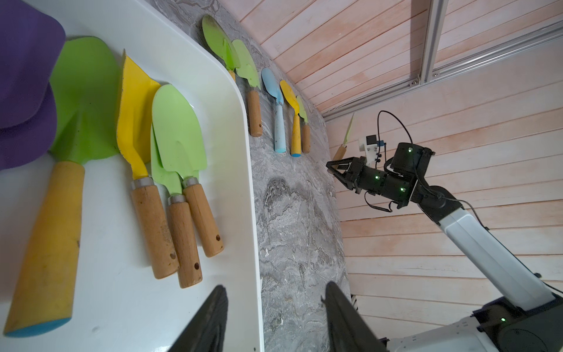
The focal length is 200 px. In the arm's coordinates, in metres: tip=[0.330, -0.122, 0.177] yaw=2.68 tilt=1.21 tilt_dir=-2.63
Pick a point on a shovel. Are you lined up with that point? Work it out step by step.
Shovel: pixel (179, 136)
Spot straight below the gripper: (131, 283)
Error right in the image ≈ 0.002 m
Error up in the image ≈ 0.140 m
Image right, in the arm's axes = (cos(yaw), sin(yaw)) = (cos(2.68), sin(2.68)) = (-0.895, 0.445)
Image up, in the arm's axes = (-sin(yaw), cos(yaw)) = (-0.445, -0.895)
Move = error right × image right + error up × image up = 0.002 × (-0.895, 0.445) + 0.140 × (-0.445, -0.895) = (-0.064, -0.124) m
Target = tip + move = (0.330, -0.122) + (-0.064, -0.124) = (0.266, -0.246) m
Length of the move = √((-0.064)² + (-0.124)²) = 0.140 m
Lined up (within 0.02 m)? 0.140 ≥ 0.02, so no
